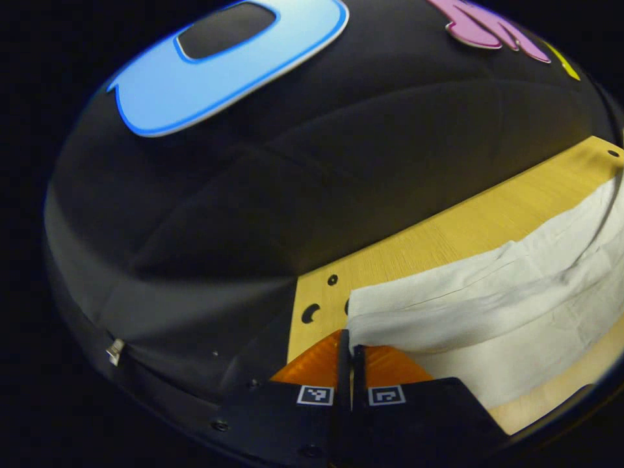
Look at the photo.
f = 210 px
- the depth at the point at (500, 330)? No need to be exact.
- 12cm
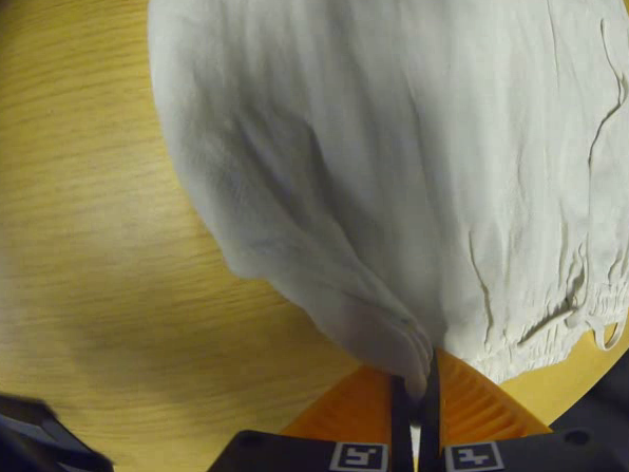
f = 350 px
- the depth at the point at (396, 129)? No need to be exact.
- 12cm
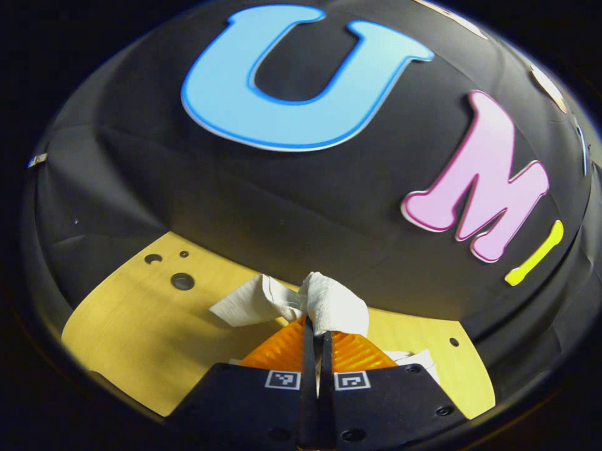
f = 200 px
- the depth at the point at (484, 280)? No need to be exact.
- 34cm
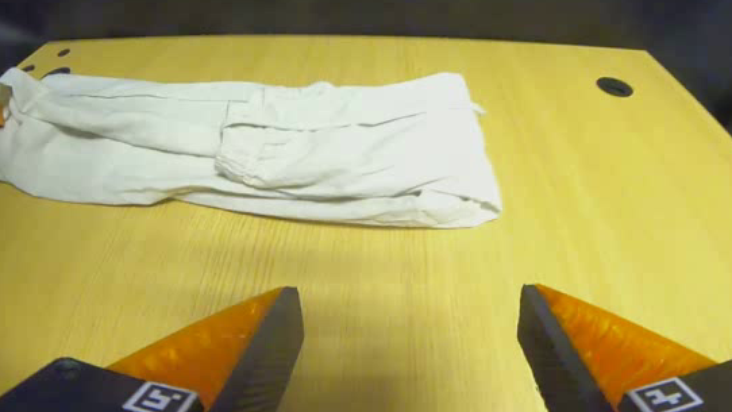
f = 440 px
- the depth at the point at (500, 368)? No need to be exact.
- 28cm
